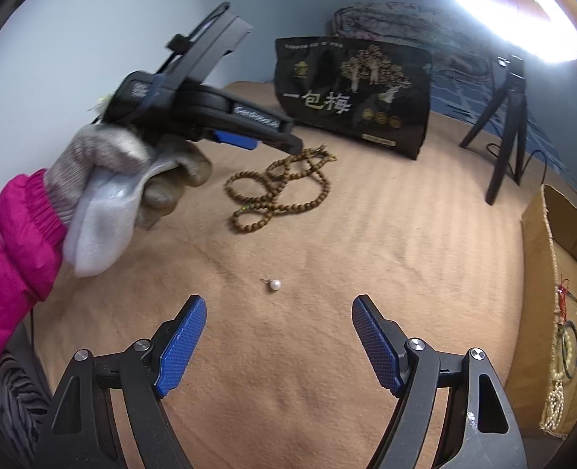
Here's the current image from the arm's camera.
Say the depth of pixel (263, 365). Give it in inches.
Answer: 5.8 inches
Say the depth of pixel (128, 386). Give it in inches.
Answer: 1.9 inches
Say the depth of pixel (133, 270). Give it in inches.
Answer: 8.5 inches
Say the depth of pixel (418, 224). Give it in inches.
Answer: 8.1 inches
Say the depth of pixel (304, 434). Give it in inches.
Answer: 4.4 inches
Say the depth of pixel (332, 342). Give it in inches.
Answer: 6.0 inches
